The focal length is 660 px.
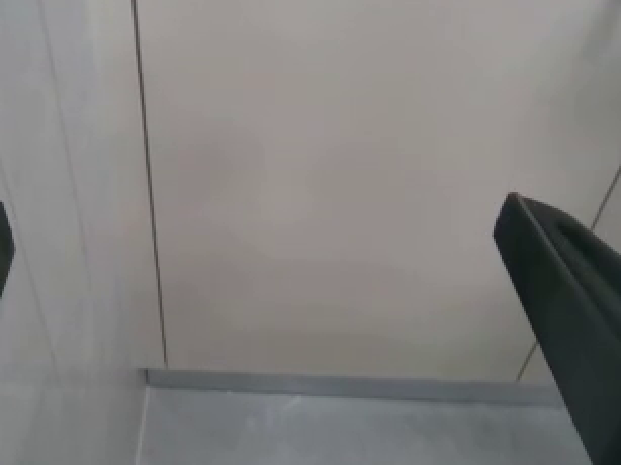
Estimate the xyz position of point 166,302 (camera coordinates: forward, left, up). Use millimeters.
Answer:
(669, 151, -73)

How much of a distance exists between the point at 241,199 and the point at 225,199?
1.4 centimetres

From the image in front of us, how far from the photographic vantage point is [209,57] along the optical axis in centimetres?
49.1

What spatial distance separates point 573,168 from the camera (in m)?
0.600

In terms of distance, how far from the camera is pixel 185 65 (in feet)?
1.620

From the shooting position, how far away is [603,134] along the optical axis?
1.893ft

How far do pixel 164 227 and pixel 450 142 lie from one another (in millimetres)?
259

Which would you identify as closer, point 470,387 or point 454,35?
point 454,35

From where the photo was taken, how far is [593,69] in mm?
536

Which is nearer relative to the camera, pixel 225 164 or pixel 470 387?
pixel 225 164

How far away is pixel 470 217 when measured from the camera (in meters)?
0.627

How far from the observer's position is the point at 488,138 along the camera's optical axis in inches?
22.39

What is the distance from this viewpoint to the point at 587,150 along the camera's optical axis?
58.7 centimetres

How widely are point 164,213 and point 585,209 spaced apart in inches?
14.84

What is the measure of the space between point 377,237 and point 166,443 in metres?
0.325

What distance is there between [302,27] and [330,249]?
0.747ft

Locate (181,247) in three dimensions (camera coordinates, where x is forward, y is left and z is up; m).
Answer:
(0.618, 0.125, -0.015)

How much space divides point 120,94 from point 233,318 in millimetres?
288

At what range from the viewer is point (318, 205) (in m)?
0.601

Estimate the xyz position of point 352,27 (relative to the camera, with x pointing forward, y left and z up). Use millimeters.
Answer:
(490, -28, 148)
